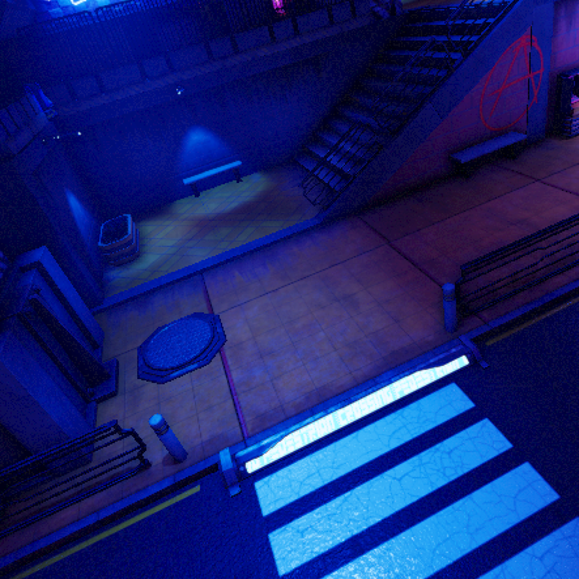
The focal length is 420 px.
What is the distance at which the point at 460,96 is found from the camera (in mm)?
12010

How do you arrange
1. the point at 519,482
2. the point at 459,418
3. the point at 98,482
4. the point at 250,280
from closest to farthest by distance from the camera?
the point at 519,482 < the point at 459,418 < the point at 98,482 < the point at 250,280

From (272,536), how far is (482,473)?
3.15m

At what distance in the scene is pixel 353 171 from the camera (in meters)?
14.0

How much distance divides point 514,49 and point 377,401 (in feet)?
37.7

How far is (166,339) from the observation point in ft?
33.1

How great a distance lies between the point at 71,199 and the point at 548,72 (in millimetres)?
15745

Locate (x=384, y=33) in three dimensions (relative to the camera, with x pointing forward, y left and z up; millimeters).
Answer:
(16493, -3987, 10670)

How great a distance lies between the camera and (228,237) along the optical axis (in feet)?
44.6

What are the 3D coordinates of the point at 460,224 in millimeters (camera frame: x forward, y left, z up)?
(10907, -4627, 1783)

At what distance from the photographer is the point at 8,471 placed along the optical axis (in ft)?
21.7

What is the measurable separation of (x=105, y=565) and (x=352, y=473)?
387 cm

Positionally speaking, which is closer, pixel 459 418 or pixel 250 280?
pixel 459 418

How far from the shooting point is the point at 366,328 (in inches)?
344

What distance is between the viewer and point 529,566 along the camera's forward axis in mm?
5107

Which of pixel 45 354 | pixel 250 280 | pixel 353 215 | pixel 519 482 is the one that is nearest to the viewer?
pixel 519 482

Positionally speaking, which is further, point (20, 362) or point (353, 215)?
point (353, 215)

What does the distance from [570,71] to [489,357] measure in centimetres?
1120

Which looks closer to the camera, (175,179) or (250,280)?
(250,280)

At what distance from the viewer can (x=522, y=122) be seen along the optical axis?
1320 cm

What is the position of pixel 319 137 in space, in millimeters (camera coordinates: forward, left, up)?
(17154, -1301, 6421)

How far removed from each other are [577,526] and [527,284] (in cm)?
456

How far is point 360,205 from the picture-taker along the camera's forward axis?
12860mm
